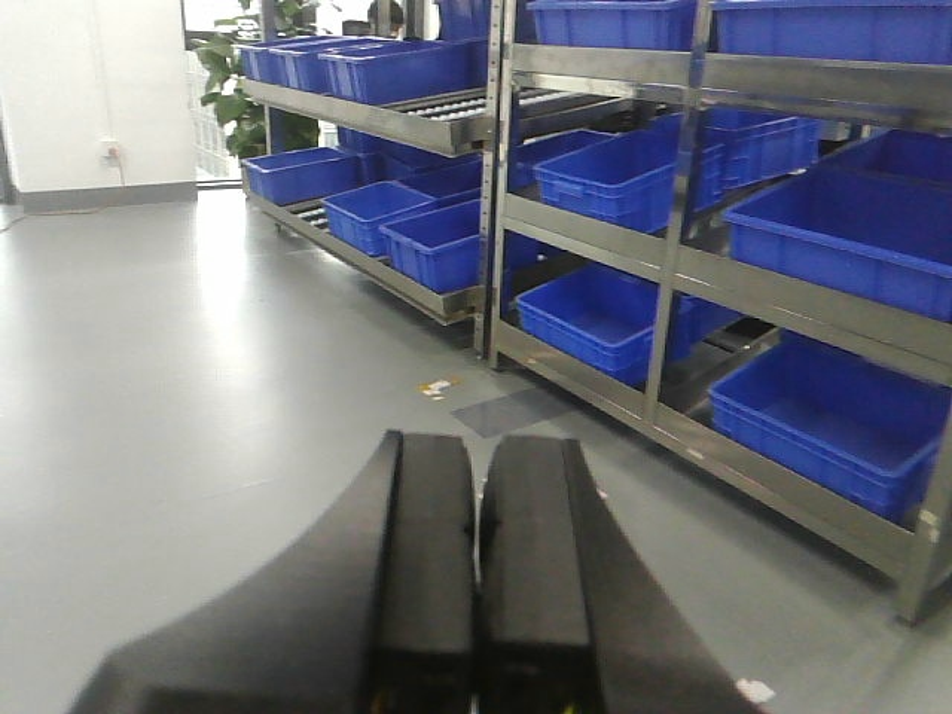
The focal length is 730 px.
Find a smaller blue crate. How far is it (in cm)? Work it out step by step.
Pixel: (348, 223)
Opposite edges: (332, 232), (434, 203)
Apparent size = √((434 - 332)² + (232 - 203)²) = 106 px
Real size ≈ 40.7 cm
Depth = focal length × real size / apparent size = 730 × 40.7 / 106 = 280.3 cm
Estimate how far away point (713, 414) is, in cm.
160.2
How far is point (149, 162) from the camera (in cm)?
395.6
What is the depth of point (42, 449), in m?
1.761
